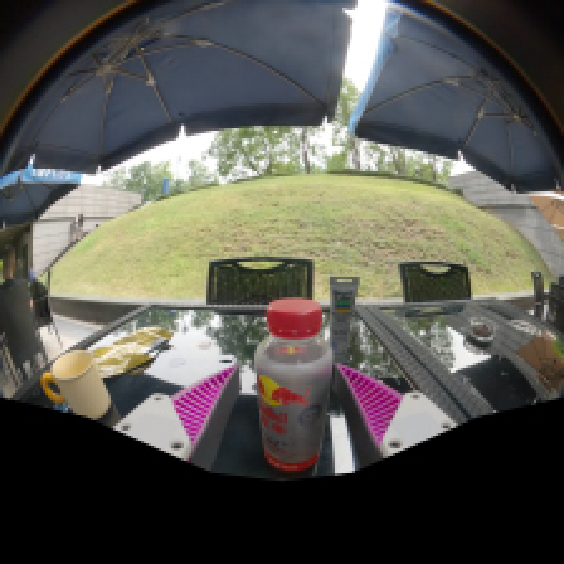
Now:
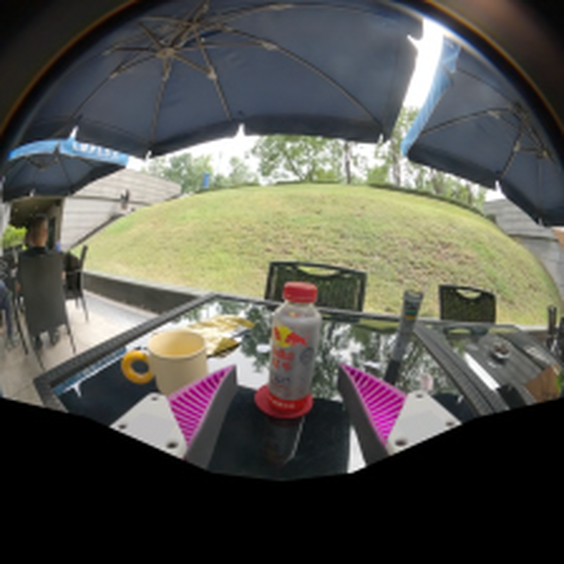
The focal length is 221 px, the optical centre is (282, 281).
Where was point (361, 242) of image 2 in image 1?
[321, 230]
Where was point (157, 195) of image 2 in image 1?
[119, 207]
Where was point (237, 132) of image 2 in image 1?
[179, 133]
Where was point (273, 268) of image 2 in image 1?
[212, 268]
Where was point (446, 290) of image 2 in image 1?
[408, 268]
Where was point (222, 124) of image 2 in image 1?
[164, 128]
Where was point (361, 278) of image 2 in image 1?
[307, 266]
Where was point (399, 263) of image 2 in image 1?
[362, 245]
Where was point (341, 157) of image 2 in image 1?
[298, 148]
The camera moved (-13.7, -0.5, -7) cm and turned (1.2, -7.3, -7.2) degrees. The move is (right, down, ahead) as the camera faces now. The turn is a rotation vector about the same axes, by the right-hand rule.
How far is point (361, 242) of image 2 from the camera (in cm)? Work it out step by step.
Same point in image 1: (321, 230)
Lens distortion: small
With the camera's turn undone = (321, 230) rotated by (-1.2, 7.3, 7.2) degrees = (357, 240)
Parallax in x = 357 − 361 = -4 px, too small to triangulate
Depth ≈ 340.8 cm
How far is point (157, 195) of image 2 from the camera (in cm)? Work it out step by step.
Same point in image 1: (119, 207)
Lens distortion: too large to triangulate
Depth ≈ 536.4 cm
